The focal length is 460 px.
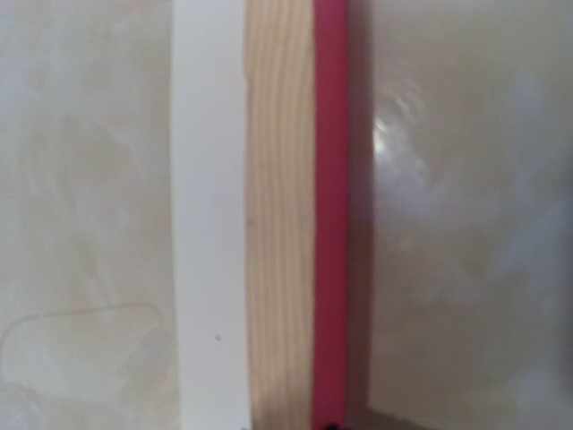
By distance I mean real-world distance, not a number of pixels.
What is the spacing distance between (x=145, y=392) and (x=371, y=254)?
0.267ft

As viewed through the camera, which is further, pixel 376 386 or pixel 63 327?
pixel 63 327

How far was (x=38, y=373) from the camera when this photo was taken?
154 millimetres

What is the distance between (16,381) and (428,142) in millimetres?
175

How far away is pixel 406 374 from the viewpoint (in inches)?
3.65

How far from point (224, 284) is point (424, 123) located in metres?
0.060

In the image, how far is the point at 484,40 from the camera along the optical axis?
0.081 m

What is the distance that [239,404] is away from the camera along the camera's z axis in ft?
0.369

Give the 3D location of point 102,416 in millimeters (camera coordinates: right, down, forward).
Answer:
(-60, 67, 139)

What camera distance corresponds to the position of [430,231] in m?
0.089

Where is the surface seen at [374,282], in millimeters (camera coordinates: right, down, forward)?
(20, 14, 95)

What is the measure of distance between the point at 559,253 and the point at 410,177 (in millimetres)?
32

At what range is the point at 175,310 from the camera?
0.120 meters

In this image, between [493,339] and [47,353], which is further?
[47,353]

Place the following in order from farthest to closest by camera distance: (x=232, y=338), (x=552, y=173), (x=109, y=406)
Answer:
(x=109, y=406) → (x=232, y=338) → (x=552, y=173)

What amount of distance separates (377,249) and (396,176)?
16mm

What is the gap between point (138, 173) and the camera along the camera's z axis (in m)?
0.122

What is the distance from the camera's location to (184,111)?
0.114m

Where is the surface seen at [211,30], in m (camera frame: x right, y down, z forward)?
(-0.018, -0.046, 0.108)

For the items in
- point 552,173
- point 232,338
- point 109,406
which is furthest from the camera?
point 109,406

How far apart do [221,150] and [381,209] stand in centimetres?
4.1

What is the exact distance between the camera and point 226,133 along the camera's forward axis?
108 mm

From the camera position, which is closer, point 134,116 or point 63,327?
point 134,116
